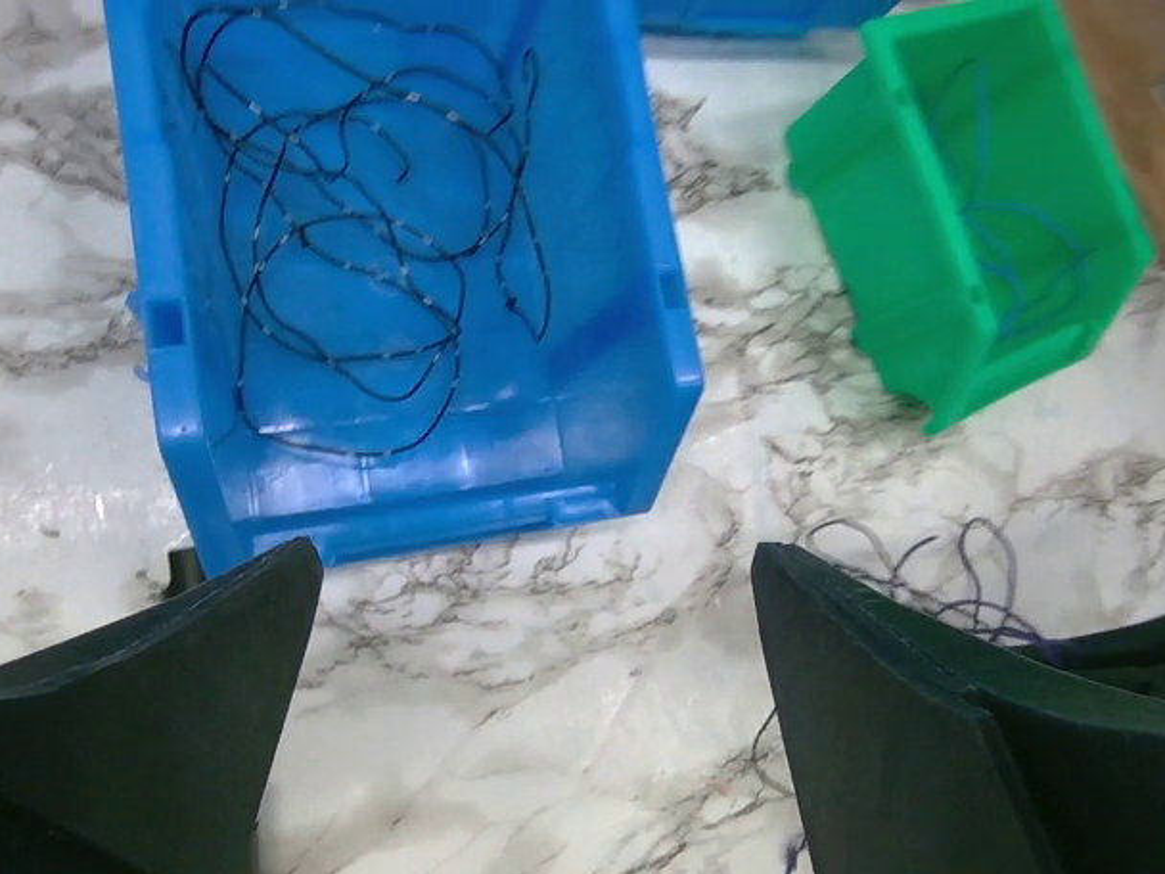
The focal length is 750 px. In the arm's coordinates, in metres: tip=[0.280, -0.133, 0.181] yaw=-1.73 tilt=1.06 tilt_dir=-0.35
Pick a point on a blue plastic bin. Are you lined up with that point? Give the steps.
Blue plastic bin: at (560, 430)
Going straight down, the gripper lands at: (421, 575)
Gap right in the image ≈ 0.056 m
Gap up in the image ≈ 0.063 m
Image right, in the arm's axes = (cos(yaw), sin(yaw)) = (cos(-1.73), sin(-1.73)) = (-0.159, -0.987)
Image up, in the arm's axes = (-sin(yaw), cos(yaw)) = (0.987, -0.159)
Move = gap right * image right + gap up * image up = 0.056 * (-0.159, -0.987) + 0.063 * (0.987, -0.159) = (0.053, -0.065) m
Goal = tip + move = (0.280, -0.133) + (0.053, -0.065) = (0.333, -0.198) m
Distance to move = sqrt(0.053^2 + (-0.065)^2) = 0.084 m
Lined up (within 0.02 m)? 0.084 >= 0.02, so no
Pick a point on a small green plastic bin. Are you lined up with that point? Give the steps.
Small green plastic bin: at (960, 119)
Going straight down, the gripper lands at: (421, 575)
Gap right in the image ≈ 0.274 m
Gap up in the image ≈ 0.243 m
Image right, in the arm's axes = (cos(yaw), sin(yaw)) = (cos(-1.73), sin(-1.73)) = (-0.159, -0.987)
Image up, in the arm's axes = (-sin(yaw), cos(yaw)) = (0.987, -0.159)
Move = gap right * image right + gap up * image up = 0.274 * (-0.159, -0.987) + 0.243 * (0.987, -0.159) = (0.196, -0.309) m
Goal = tip + move = (0.280, -0.133) + (0.196, -0.309) = (0.476, -0.442) m
Distance to move = sqrt(0.196^2 + (-0.309)^2) = 0.366 m
Lined up (within 0.02 m)? 0.366 >= 0.02, so no
